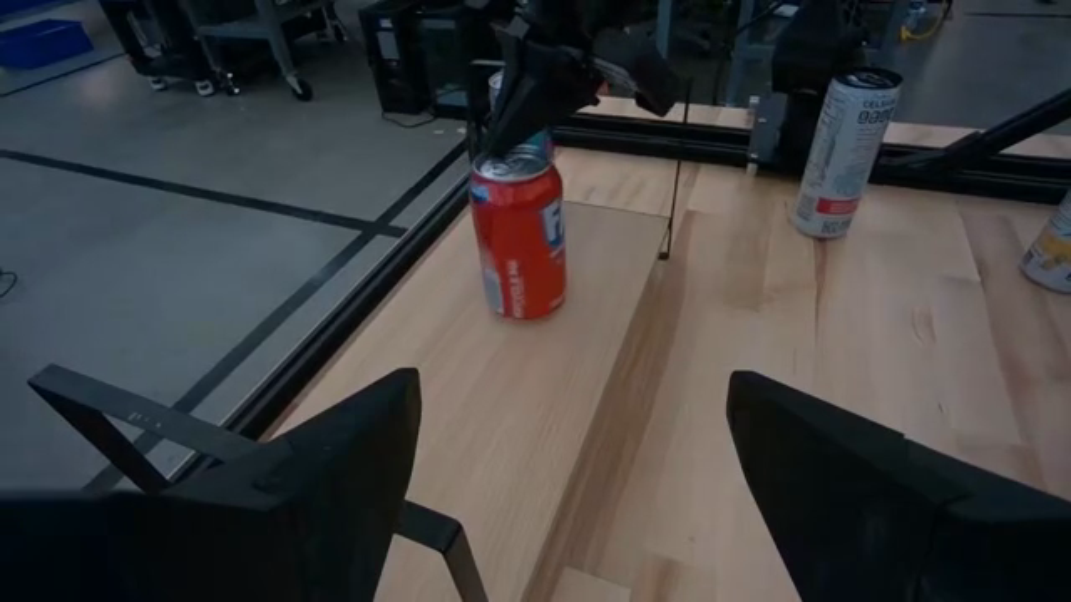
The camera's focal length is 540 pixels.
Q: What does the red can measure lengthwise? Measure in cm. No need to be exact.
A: approx. 13 centimetres
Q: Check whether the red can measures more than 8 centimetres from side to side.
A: nope
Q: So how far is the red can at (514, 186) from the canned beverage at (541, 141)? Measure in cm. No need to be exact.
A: approx. 5 centimetres
